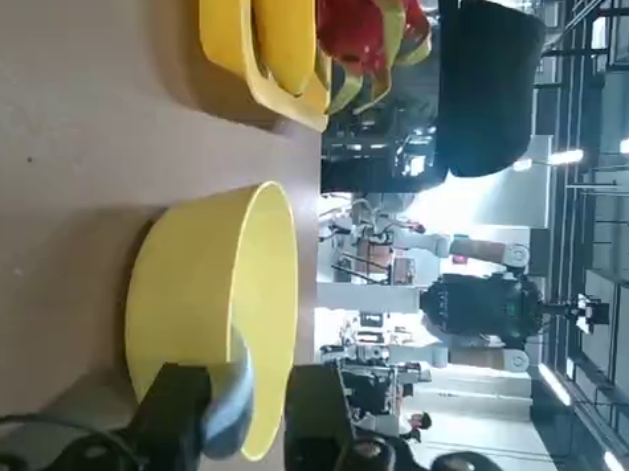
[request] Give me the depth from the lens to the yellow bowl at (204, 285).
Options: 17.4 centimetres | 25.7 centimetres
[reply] 17.4 centimetres
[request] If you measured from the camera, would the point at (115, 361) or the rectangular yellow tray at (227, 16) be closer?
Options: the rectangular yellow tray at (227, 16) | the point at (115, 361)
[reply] the point at (115, 361)
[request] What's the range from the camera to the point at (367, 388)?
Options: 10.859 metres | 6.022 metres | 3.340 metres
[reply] 6.022 metres
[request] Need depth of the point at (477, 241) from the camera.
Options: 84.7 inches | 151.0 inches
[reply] 84.7 inches
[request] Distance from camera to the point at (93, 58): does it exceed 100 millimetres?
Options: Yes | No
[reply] Yes
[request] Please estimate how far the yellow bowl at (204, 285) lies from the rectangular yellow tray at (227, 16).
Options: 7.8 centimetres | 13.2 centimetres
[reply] 13.2 centimetres
